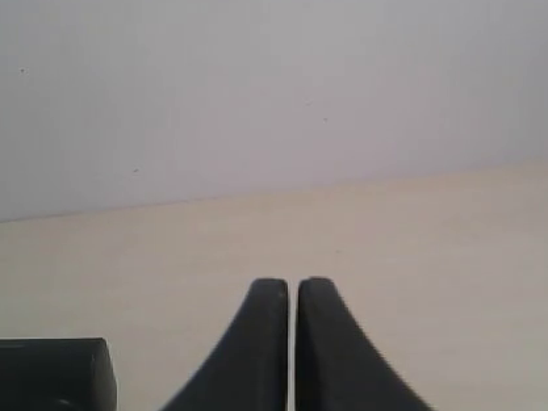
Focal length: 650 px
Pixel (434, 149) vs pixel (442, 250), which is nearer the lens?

That would be pixel (442, 250).

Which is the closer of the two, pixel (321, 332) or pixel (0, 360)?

The nearer one is pixel (321, 332).

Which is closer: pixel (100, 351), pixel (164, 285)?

Pixel (100, 351), it seems.

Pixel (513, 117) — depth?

Pixel (513, 117) sits about 26.7 in away.

